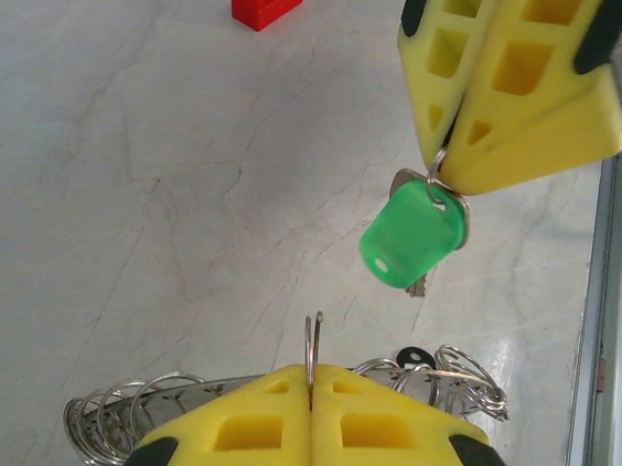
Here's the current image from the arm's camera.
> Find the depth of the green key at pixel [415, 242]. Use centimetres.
Approx. 10.9 cm.
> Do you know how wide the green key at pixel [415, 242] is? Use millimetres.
Approx. 20 mm.
